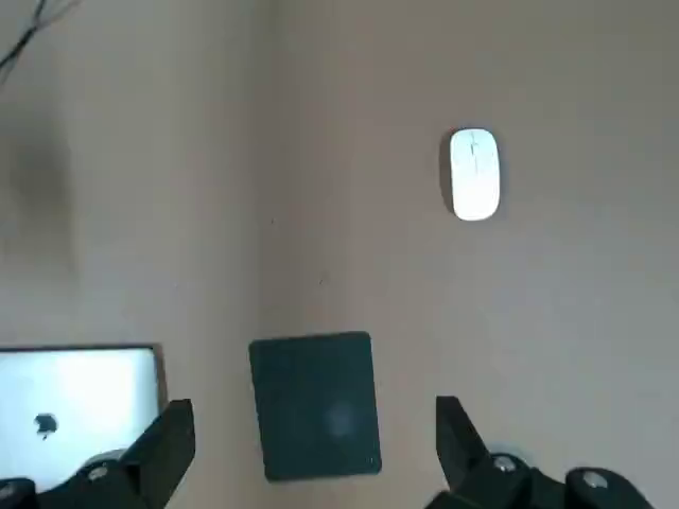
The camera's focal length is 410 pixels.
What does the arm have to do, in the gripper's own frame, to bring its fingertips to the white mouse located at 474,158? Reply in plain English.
In the gripper frame, the offset from the fingertips to the white mouse located at 474,158 is 17.0 centimeters right, 13.3 centimeters up and 36.2 centimeters forward.
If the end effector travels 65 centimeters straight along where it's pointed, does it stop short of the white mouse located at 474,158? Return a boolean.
false
